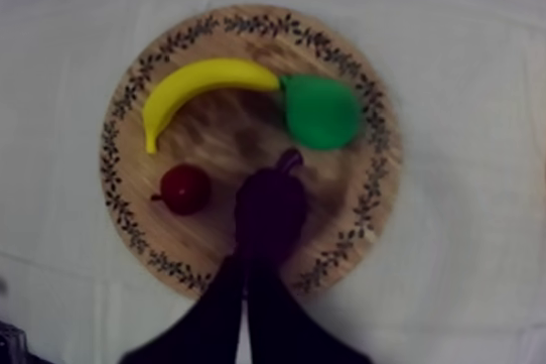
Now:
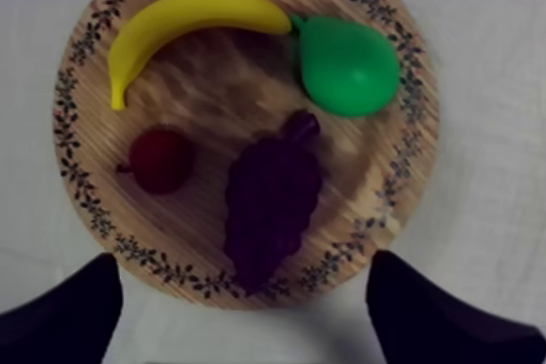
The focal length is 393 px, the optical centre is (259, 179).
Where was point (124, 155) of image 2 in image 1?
[156, 188]
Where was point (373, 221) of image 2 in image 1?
[353, 233]
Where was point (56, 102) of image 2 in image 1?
[103, 147]
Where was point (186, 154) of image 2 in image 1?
[204, 185]
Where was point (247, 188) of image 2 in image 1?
[248, 206]
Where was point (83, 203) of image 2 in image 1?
[123, 226]
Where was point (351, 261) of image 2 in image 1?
[337, 267]
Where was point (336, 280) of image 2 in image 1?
[327, 283]
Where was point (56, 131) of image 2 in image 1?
[103, 170]
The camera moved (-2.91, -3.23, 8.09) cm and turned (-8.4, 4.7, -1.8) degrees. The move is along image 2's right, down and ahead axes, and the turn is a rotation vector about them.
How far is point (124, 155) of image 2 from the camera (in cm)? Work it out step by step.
Same point in image 1: (156, 188)
Lens distortion: too large to triangulate
Estimated depth ~ 30.0 cm
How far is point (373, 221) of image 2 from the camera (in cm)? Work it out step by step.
Same point in image 1: (353, 233)
Lens distortion: small
Corrected for the turn = (353, 233) rotated by (8.4, -4.7, 1.8) degrees = (318, 177)
Parallax in x = 318 - 373 = -55 px
Pixels from centre = 318 - 259 = 59 px
Depth = (focal length * move right - pixels from centre * move ahead) / parallax = (393 * (-2.91) - 59 * 8.09) / (-55) = (-1143.63 - 477.31) / (-55) = -1620.94 / (-55) = 29.5 cm
